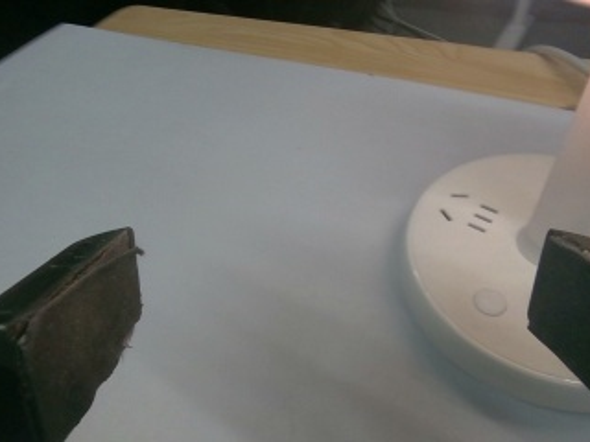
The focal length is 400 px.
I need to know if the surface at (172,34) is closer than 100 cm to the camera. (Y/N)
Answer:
Y.
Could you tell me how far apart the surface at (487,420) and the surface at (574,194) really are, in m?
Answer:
I get 0.092 m.
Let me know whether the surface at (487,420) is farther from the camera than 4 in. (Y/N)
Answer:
Y.
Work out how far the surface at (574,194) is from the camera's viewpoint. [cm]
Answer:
It's about 13.4 cm away.
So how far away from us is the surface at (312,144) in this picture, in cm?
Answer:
The surface at (312,144) sits about 27.4 cm away.
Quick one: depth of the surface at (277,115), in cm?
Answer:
30.1 cm from the camera.
